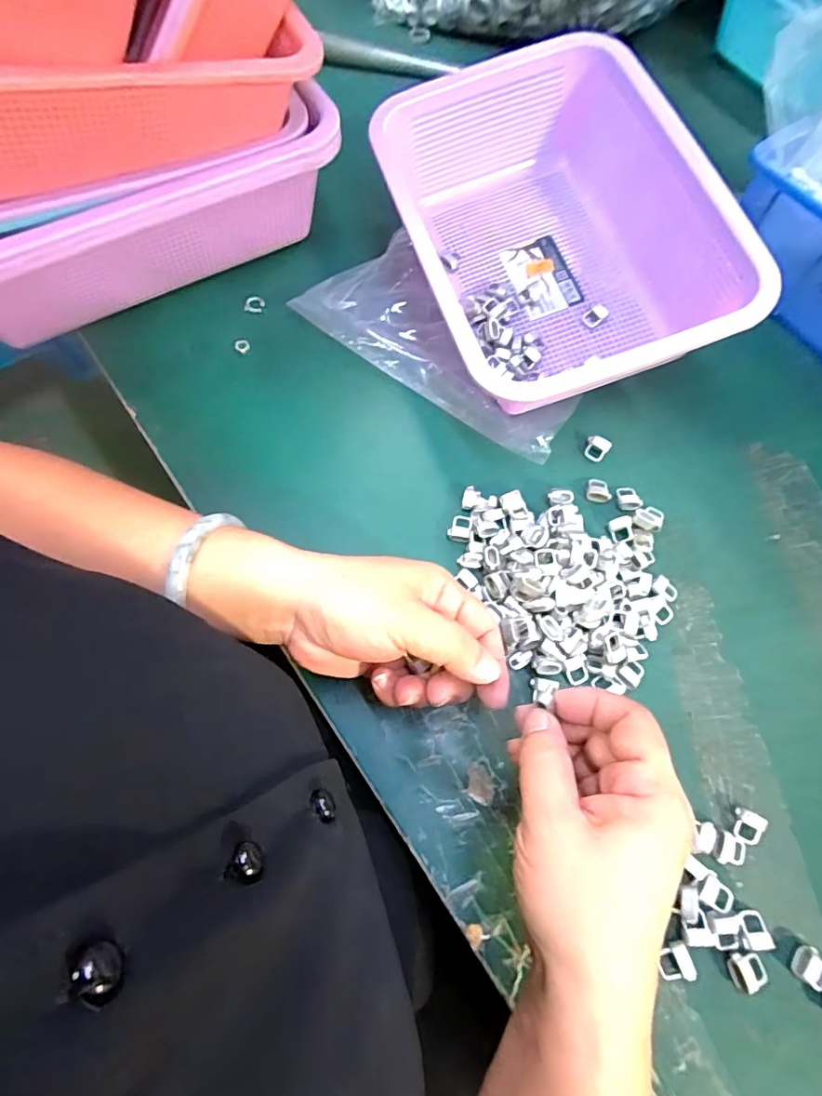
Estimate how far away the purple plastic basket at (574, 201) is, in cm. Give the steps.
Endpoints: (512, 51), (644, 370)
Real size ~ 24.9 cm
Size in the image = sqrt((644 - 512)**2 + (370 - 51)**2) = 345 px
Focal length ~ 520 px
Distance from the camera = focal length * real size / size in the image = 520 * 24.9 / 345 = 37.5 cm
